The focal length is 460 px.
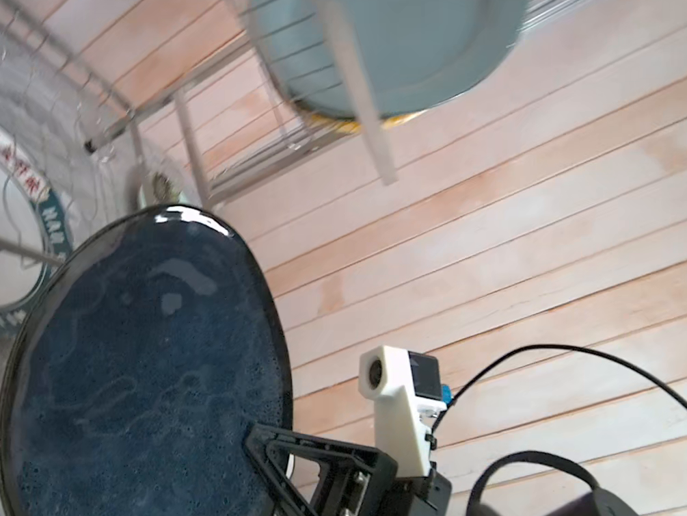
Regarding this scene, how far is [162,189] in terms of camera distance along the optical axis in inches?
26.86

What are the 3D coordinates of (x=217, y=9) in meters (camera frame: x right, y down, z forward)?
(-0.184, -0.334, 0.645)

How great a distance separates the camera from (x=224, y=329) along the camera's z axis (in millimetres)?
270

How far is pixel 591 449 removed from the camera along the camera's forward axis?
77.6 cm

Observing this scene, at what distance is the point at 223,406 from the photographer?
0.26 meters

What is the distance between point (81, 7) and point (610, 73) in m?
0.83

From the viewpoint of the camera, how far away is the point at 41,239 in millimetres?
395

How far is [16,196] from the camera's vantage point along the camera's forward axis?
383 millimetres

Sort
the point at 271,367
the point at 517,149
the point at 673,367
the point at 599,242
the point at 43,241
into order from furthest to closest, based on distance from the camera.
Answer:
the point at 517,149
the point at 599,242
the point at 673,367
the point at 43,241
the point at 271,367

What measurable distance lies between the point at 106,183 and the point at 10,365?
459 mm

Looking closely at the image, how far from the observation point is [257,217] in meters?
0.96

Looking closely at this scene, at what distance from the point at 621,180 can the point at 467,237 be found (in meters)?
0.23

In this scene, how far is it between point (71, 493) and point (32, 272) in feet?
0.88

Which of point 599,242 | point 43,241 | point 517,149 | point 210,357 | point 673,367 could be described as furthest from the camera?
point 517,149

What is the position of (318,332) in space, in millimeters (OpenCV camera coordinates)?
(-56, 134, 888)

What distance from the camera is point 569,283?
83.3 centimetres

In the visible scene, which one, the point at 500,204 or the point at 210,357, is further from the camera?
the point at 500,204

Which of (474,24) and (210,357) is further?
(474,24)

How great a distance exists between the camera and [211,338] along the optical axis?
262mm

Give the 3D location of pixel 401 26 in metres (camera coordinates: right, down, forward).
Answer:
(0.044, -0.185, 0.423)

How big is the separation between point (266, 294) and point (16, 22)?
50.2 cm

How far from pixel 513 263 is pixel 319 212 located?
0.35m

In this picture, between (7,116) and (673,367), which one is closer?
(7,116)
